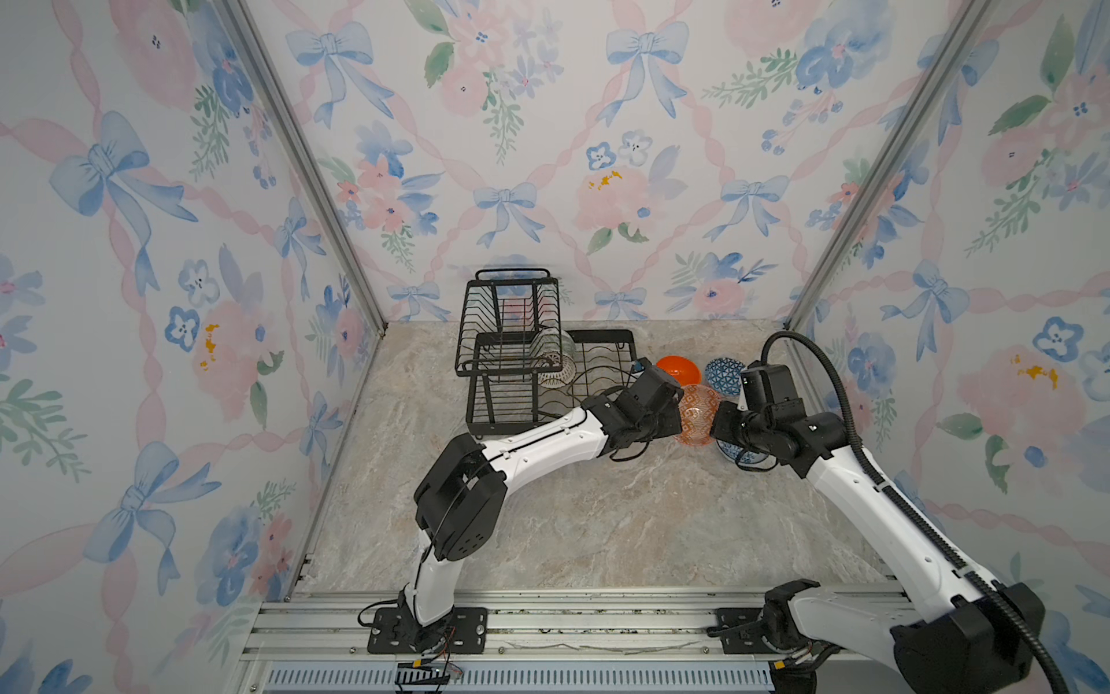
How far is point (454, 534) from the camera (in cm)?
49.3
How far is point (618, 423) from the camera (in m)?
0.613
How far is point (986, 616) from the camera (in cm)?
43.2
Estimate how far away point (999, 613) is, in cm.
38.1
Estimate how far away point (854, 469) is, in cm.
49.9
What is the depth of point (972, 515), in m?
0.718
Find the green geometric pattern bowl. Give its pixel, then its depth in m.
(564, 342), 1.104 m
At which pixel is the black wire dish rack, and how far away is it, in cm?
(526, 371), 81.3 cm
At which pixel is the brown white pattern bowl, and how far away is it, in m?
(556, 380), 1.085 m
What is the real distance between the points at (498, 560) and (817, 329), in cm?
100.4
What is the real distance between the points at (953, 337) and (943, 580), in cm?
53.4
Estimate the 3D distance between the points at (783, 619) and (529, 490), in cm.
50.2
